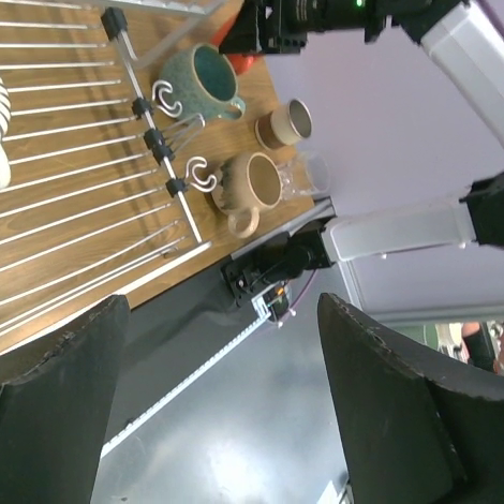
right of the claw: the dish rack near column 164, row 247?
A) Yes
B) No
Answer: B
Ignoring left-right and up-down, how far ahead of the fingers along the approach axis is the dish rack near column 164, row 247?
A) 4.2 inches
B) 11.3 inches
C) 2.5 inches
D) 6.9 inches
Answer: B
